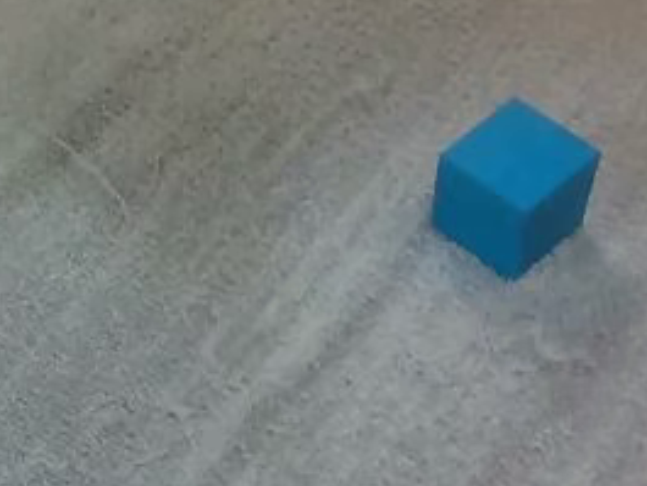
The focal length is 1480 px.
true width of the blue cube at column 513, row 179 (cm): 5.5
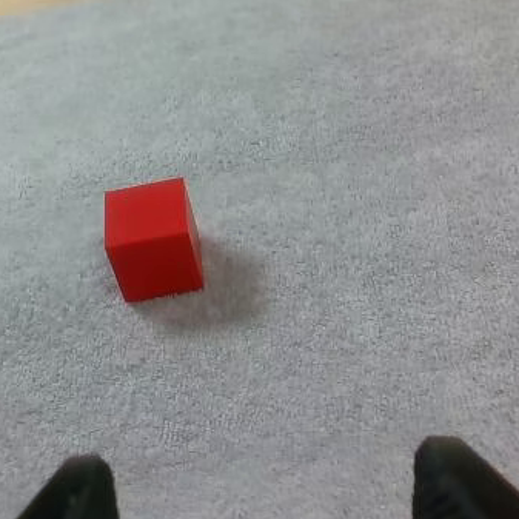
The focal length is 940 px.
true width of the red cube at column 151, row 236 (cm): 4.2
